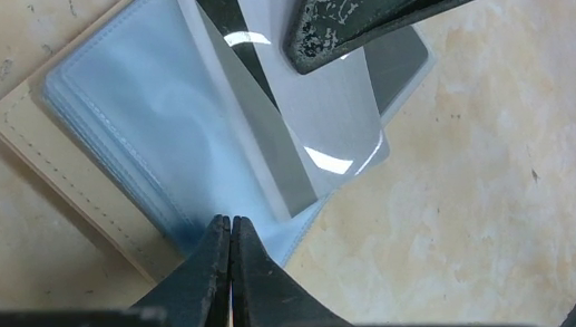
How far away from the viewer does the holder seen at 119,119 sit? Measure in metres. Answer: 0.128 m.
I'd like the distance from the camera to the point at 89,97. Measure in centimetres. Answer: 12.3 cm.
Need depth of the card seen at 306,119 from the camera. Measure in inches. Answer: 6.6 in.
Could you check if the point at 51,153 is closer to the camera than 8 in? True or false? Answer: True.
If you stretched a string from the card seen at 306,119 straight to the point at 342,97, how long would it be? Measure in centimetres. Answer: 1.7 cm.
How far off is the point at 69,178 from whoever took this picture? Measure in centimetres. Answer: 12.3 cm.
